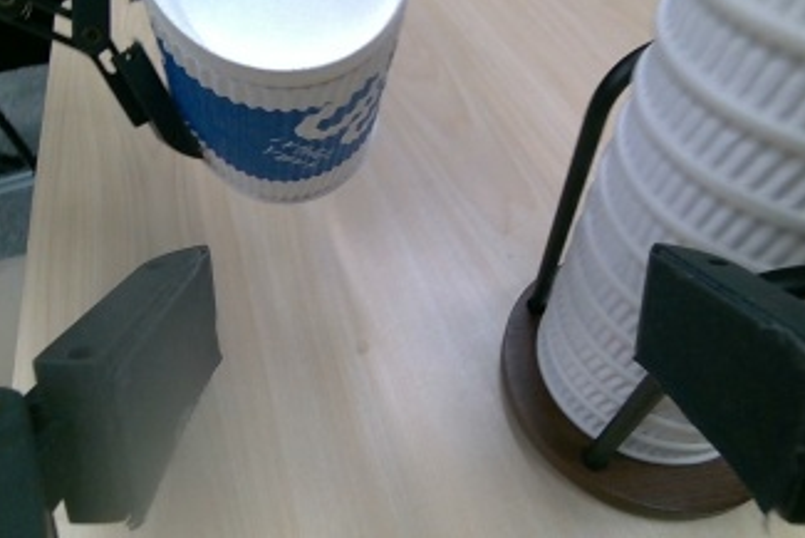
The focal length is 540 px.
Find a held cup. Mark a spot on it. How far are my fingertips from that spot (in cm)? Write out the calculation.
Where the fingertips would meet: pixel (420, 271), depth ≈ 11.2 cm
Held cup: pixel (278, 70), depth ≈ 11.8 cm
Forward = object depth - fingertip depth = 11.8 - 11.2 = 0.6 cm
Right of the fingertips ≈ -3.1 cm
Down from the fingertips ≈ -4.4 cm
Distance = √(forward² + right² + down²) = √(0.6² + (-3.1)² + (-4.4)²) = 5.4 cm
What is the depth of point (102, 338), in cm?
6.8
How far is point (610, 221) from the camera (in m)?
0.140
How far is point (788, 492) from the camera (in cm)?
6.6
